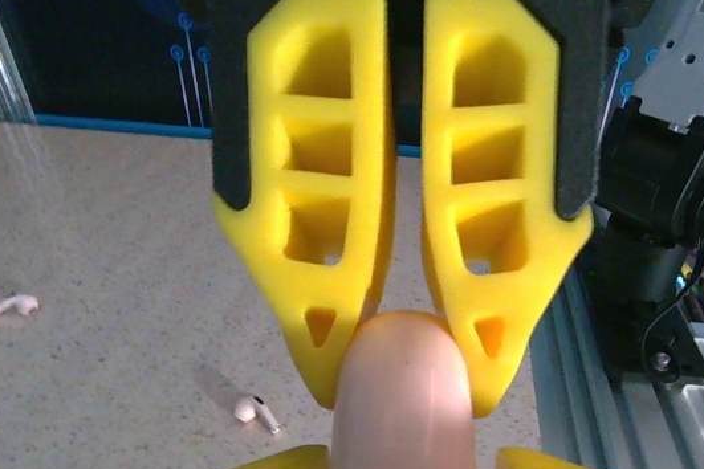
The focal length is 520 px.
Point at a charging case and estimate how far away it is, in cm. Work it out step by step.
Position in the image: (402, 460)
Edge pixels: (330, 457), (475, 457)
Span in the image = 475 - 330 = 145 px
True span ≈ 1.9 cm
Distance = focal length * true span / span in the image = 520 * 1.9 / 145 = 6.8 cm
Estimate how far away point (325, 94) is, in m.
0.087
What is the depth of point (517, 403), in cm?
32.9
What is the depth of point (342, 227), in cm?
8.7
